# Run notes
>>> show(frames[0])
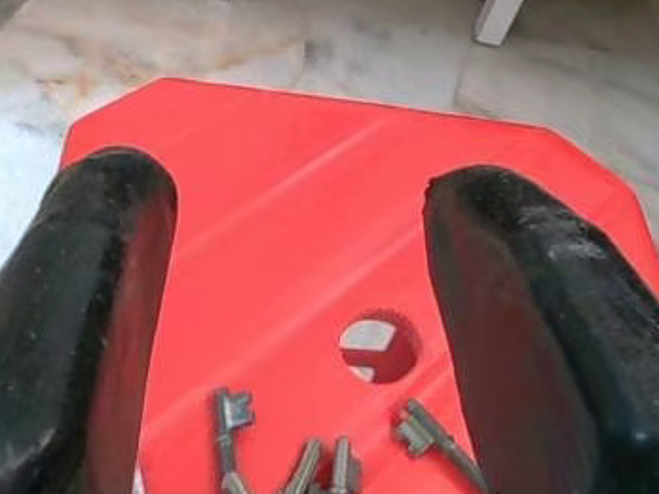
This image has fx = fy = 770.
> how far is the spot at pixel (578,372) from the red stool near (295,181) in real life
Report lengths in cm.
around 25.8 centimetres
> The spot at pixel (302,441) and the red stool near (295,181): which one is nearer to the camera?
the spot at pixel (302,441)
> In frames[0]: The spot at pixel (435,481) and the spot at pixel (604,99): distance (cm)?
around 91.4 centimetres
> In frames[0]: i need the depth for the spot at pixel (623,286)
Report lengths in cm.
around 7.0 centimetres
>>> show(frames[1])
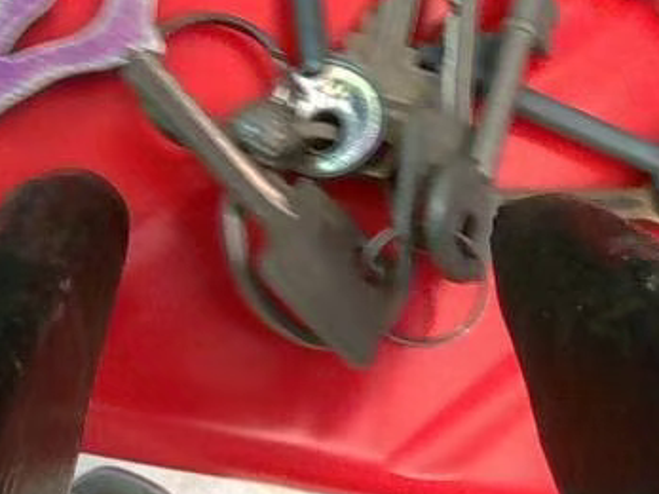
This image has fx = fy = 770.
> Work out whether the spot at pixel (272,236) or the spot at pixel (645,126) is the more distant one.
the spot at pixel (645,126)
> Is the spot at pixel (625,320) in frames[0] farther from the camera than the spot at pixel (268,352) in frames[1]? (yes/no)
no
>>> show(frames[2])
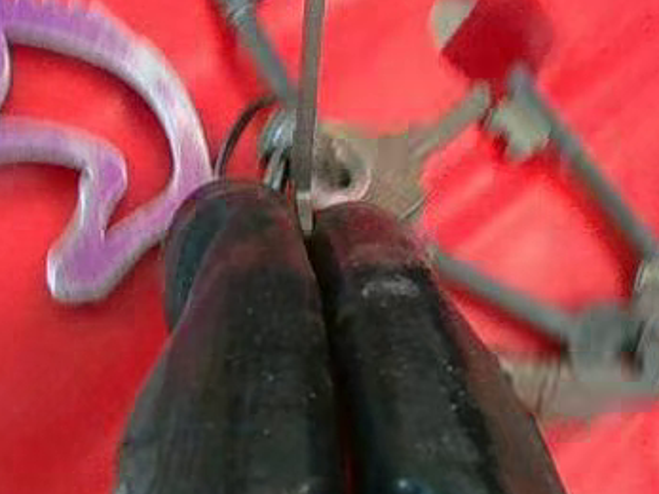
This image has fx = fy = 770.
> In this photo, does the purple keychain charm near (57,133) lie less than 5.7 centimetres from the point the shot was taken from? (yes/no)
no
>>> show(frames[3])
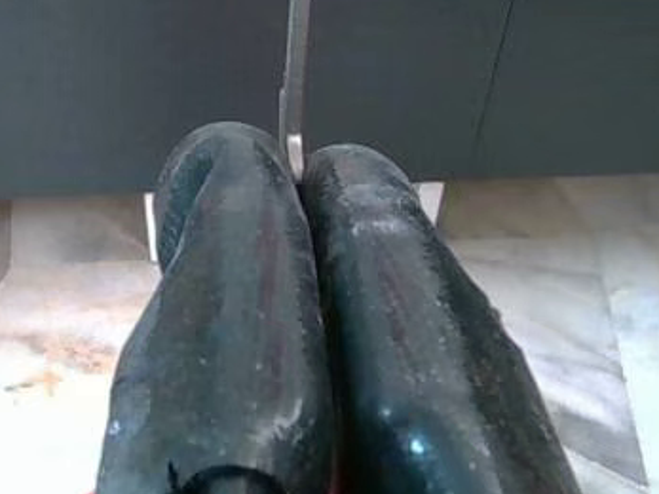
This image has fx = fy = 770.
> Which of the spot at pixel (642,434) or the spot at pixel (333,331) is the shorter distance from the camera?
the spot at pixel (333,331)
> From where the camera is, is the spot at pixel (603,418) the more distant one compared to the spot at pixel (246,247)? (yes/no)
yes
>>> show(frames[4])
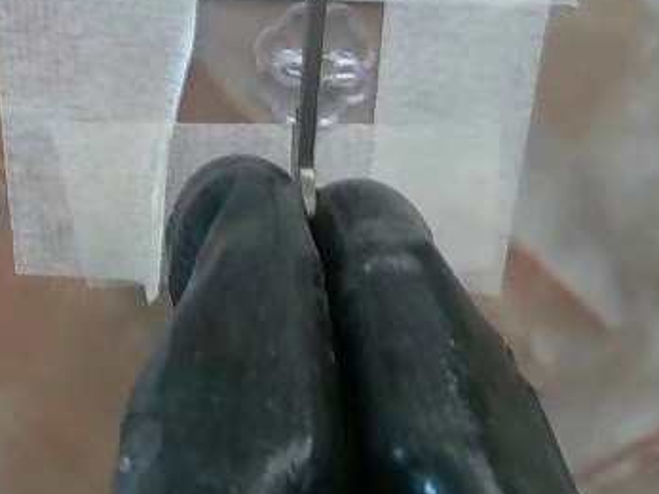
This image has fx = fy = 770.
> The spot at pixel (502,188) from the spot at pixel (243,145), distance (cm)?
around 5.7 centimetres
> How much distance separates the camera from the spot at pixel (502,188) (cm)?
around 16.5 centimetres
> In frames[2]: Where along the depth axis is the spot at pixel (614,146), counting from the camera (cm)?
around 16.2 centimetres
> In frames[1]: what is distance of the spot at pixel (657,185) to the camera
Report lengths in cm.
around 13.5 centimetres
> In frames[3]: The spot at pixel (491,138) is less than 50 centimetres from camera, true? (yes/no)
no
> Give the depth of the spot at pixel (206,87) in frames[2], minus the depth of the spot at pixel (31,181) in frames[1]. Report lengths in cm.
5.9 centimetres
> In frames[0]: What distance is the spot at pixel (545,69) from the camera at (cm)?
around 107.6 centimetres
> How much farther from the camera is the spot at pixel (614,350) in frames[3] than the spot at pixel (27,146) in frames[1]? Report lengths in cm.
97.4 centimetres
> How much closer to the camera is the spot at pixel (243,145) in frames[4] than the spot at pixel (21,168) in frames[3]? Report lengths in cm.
73.7 centimetres
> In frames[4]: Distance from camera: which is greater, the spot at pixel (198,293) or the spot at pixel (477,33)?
the spot at pixel (477,33)
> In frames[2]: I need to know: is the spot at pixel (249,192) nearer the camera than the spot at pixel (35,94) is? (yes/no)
yes
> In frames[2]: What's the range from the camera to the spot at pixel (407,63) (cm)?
around 15.3 centimetres
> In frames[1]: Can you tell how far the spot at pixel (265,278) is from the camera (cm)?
around 10.8 centimetres
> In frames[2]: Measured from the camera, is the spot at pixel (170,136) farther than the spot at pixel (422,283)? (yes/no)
yes
